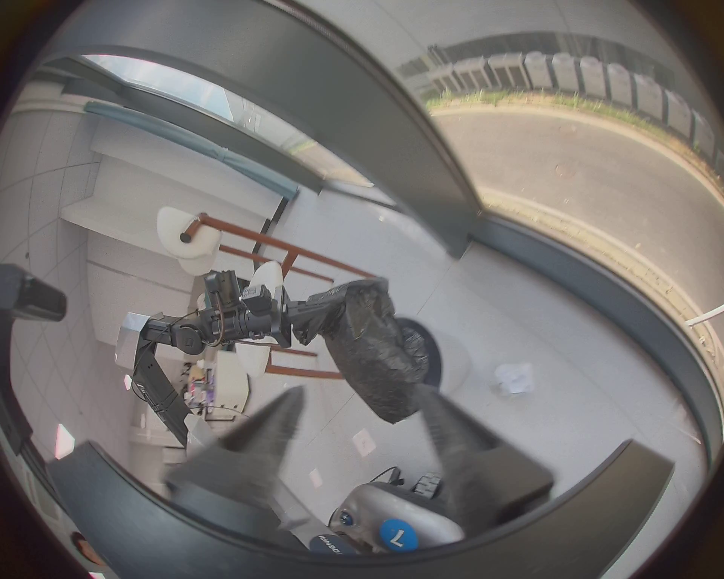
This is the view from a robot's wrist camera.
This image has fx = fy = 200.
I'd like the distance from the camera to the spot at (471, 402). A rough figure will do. 439 mm
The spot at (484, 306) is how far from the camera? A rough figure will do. 480 mm
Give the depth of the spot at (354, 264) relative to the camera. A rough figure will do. 956 mm
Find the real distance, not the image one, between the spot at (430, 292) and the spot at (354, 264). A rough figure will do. 443 mm
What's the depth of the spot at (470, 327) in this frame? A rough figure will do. 497 mm
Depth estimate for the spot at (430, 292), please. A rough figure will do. 619 mm
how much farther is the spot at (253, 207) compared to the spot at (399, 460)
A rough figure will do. 1650 mm
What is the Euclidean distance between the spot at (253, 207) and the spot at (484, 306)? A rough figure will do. 2612 mm
